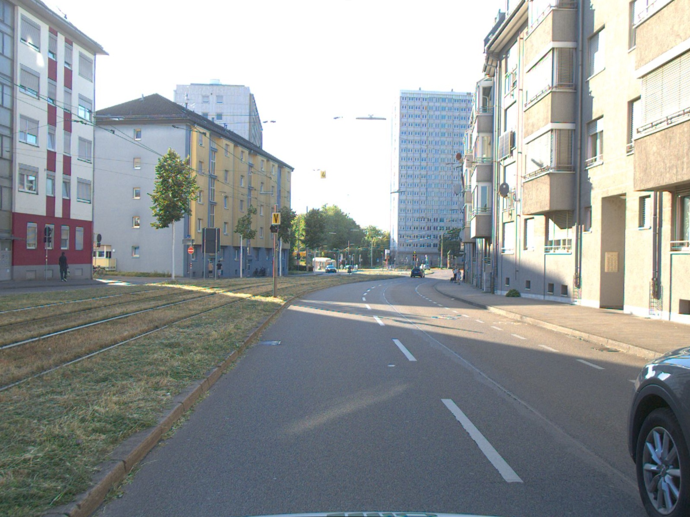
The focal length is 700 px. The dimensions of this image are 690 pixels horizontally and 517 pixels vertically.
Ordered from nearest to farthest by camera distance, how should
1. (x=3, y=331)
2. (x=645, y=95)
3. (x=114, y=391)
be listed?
(x=114, y=391) → (x=3, y=331) → (x=645, y=95)

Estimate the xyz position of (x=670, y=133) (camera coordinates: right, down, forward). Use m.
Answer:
(7.39, -2.70, 15.76)

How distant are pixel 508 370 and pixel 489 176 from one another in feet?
102

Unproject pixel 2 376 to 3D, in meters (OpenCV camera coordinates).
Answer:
(-4.15, 1.37, 8.45)

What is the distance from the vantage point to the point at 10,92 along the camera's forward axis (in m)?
40.2

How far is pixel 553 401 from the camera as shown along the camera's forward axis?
25.0 feet

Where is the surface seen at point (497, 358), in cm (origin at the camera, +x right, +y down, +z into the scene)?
(241, 151, 1103)

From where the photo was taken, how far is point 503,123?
34946 millimetres

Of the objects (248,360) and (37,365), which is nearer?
(37,365)

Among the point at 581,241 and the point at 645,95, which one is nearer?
the point at 645,95

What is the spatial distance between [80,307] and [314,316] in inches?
255

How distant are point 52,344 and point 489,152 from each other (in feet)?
105

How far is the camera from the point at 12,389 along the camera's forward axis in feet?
25.1

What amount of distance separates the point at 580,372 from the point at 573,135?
16.5 m

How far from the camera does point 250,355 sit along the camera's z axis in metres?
11.1

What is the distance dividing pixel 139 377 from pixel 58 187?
40933 millimetres

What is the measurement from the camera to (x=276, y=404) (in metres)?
7.41

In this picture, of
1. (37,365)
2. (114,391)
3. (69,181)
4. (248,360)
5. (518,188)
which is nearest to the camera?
(114,391)

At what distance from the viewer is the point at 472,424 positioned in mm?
6549

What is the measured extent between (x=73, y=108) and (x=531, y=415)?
46444mm

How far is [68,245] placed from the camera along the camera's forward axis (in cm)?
4691

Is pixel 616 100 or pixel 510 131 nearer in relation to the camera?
pixel 616 100

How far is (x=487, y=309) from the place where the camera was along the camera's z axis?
76.3 feet
